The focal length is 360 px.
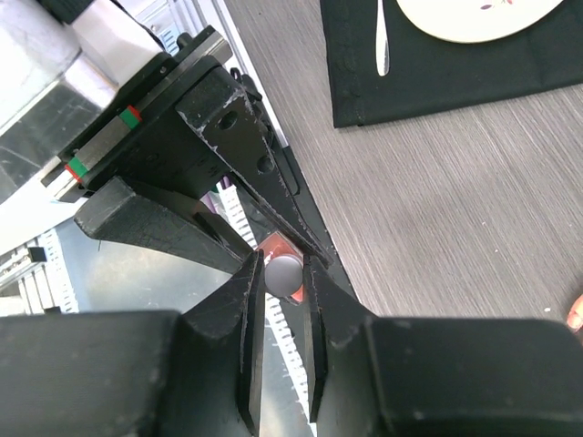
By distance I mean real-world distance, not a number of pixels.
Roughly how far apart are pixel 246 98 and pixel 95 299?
23.89 inches

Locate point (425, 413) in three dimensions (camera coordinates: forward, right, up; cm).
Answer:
(2.9, 1.1, -1.6)

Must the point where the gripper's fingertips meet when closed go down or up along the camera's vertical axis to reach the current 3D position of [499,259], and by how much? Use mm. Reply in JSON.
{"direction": "down", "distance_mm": 29}

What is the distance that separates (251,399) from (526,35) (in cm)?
49.3

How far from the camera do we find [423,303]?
16.94 inches

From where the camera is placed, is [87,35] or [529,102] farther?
[529,102]

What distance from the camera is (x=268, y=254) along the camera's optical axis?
16.6 cm

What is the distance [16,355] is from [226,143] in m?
0.104

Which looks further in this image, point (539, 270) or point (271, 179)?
point (539, 270)

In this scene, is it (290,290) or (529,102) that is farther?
(529,102)

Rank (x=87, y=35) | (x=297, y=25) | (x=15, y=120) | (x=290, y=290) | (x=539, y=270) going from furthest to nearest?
(x=297, y=25), (x=539, y=270), (x=290, y=290), (x=87, y=35), (x=15, y=120)

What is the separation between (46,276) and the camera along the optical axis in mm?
645

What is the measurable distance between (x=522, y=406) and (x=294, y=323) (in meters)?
0.470

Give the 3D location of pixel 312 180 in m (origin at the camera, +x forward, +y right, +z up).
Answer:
(0.486, 0.027, 0.051)

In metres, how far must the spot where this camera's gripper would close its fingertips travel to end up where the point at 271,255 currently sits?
0.016

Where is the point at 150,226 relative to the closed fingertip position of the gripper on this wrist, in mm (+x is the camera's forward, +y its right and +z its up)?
(-19, -49, 15)

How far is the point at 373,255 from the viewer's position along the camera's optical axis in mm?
453

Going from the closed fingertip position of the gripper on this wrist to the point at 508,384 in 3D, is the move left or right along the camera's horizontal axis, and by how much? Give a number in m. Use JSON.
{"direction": "right", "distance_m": 0.021}

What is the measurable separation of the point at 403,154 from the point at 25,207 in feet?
2.115

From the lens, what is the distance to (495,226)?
1.340 ft

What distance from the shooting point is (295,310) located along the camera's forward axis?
18.96 inches

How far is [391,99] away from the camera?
445mm

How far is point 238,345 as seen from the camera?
0.166 ft

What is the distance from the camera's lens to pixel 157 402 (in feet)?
0.100

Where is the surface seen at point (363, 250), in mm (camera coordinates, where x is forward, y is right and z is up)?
(458, 90, -42)

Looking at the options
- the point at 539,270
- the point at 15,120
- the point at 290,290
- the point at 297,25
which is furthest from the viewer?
the point at 297,25

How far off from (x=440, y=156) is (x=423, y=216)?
76mm
